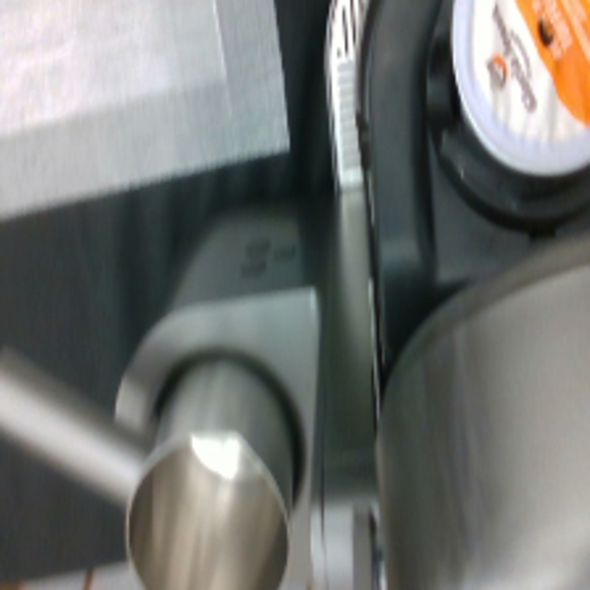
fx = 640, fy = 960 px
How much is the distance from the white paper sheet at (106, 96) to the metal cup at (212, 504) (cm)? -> 21.6 cm
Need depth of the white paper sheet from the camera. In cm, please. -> 48.6 cm
